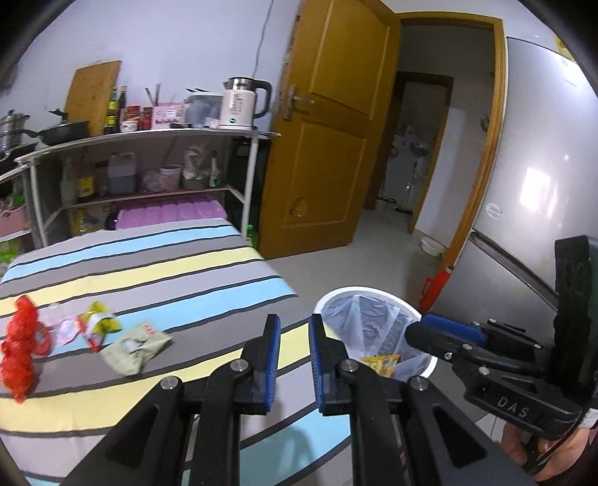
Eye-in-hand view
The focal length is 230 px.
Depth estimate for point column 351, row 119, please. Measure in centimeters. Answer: 113.9cm
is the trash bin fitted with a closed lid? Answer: No, it's open on top
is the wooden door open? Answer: Yes, the wooden door is standing open.
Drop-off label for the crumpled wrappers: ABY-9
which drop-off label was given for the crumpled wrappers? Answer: ABY-9
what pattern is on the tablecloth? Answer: Multicolored stripes
